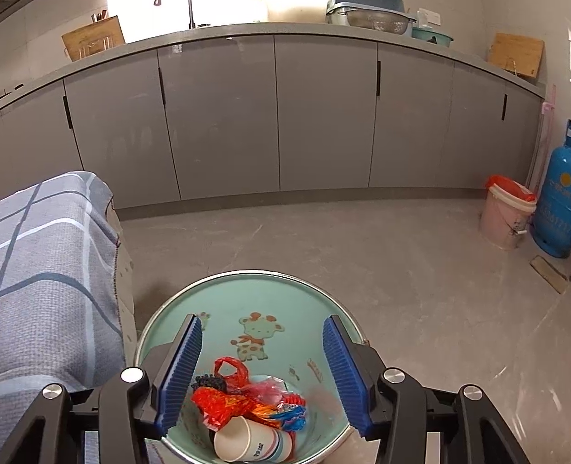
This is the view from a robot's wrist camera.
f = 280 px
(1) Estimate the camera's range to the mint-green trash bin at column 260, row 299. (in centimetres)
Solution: 33.2 centimetres
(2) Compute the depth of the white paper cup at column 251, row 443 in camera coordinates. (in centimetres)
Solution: 26.0 centimetres
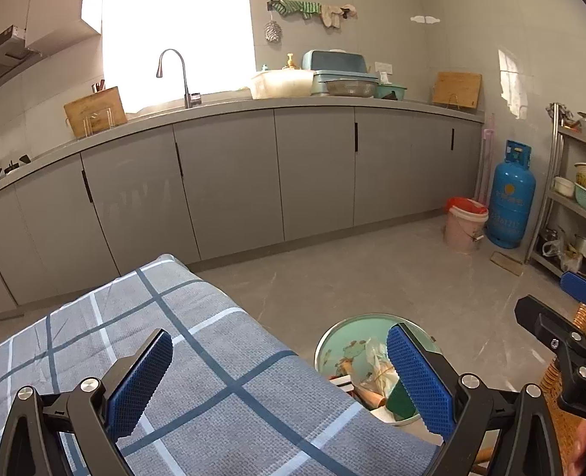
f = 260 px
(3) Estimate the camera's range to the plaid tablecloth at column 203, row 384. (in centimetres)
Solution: 24.3 centimetres
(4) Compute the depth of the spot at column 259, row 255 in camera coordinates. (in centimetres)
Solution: 134.3 centimetres
